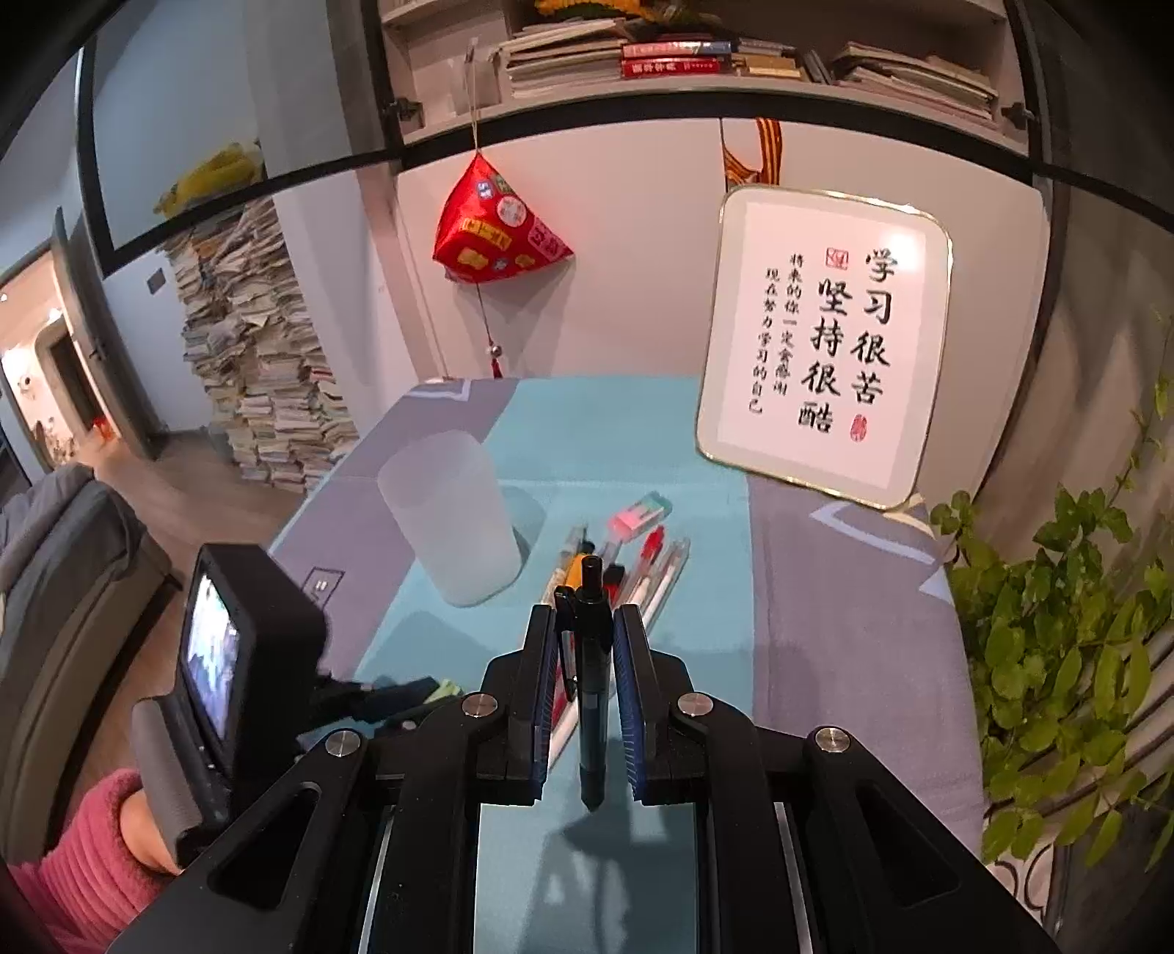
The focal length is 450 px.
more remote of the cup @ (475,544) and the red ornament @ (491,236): The red ornament.
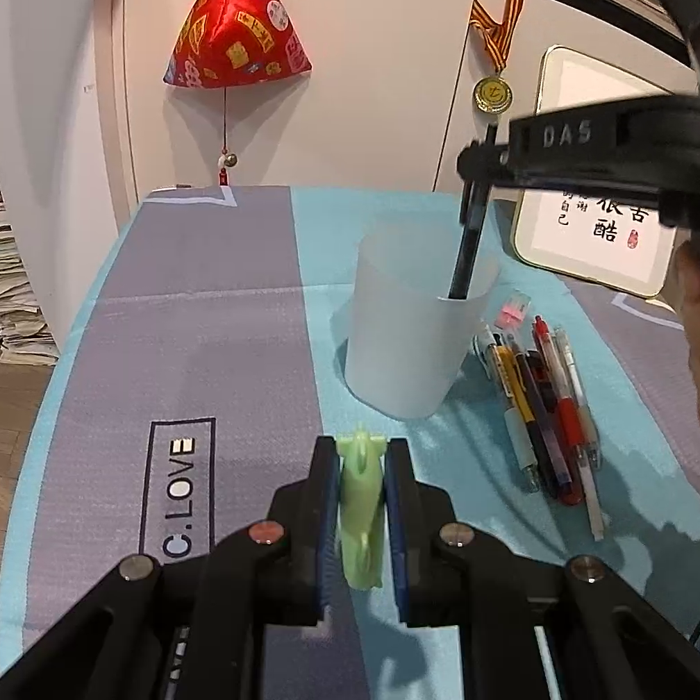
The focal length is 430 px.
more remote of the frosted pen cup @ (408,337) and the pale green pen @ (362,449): The frosted pen cup.
